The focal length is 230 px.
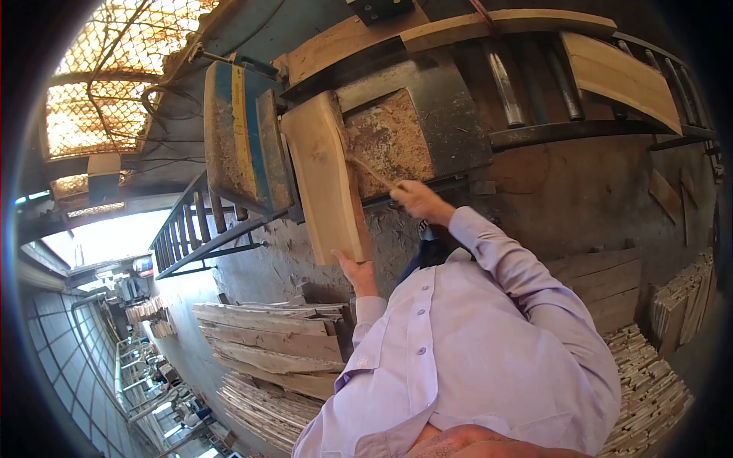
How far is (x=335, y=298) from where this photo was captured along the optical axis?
1.871 metres

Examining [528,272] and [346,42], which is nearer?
[528,272]

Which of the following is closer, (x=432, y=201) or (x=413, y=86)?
(x=432, y=201)

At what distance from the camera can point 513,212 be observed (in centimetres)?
131.4

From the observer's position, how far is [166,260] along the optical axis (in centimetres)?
155.4

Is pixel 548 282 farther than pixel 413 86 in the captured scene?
No

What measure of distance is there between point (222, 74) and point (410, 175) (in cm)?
63.2

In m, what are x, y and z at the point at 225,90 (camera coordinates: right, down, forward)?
(-0.409, -0.414, 0.448)

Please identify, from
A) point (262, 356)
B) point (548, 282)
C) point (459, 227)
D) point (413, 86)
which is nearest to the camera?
point (548, 282)

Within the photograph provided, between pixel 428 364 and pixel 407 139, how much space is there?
21.56 inches

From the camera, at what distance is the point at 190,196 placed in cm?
113.8

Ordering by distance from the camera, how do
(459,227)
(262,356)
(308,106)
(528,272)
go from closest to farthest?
(528,272) < (459,227) < (308,106) < (262,356)

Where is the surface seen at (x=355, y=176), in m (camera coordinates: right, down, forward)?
(-0.050, -0.180, 0.643)

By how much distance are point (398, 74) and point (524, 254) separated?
0.565 metres

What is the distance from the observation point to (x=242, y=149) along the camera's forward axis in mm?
504

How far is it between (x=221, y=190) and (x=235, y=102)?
0.267m

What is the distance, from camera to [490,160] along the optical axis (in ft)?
1.678

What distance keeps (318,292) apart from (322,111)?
157.3 centimetres

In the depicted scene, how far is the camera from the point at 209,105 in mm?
411

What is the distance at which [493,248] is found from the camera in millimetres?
395

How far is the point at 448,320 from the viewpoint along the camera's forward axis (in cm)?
30.0

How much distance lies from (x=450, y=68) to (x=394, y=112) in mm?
210

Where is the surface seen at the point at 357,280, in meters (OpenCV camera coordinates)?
(-0.043, 0.105, 0.608)
